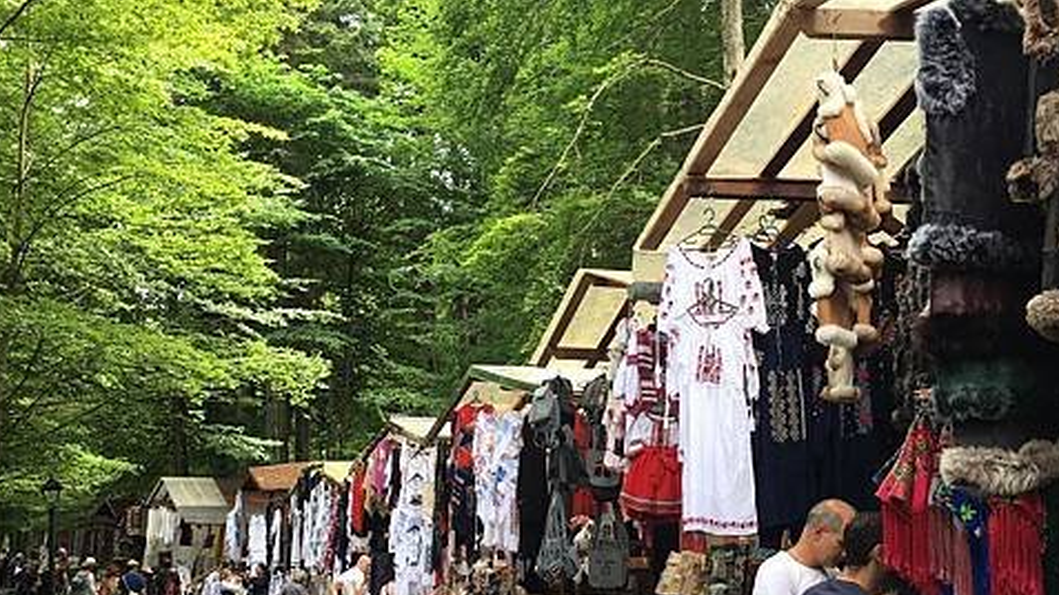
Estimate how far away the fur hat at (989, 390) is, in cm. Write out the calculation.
Opposite edges: (934, 394), (1033, 386)
Real span ≈ 26.6 cm
Span in pixels = √((1033 − 934)² + (394 − 386)²) = 99 px
Focal length ≈ 1170 px
Distance = focal length × real span ÷ span in pixels = 1170 × 26.6 ÷ 99 = 314.4 cm
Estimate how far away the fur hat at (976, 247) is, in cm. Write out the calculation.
Opposite edges: (906, 247), (1030, 252)
Real span ≈ 32.8 cm
Span in pixels = √((1030 − 906)² + (252 − 247)²) = 124 px
Distance = focal length × real span ÷ span in pixels = 1170 × 32.8 ÷ 124 = 309.5 cm
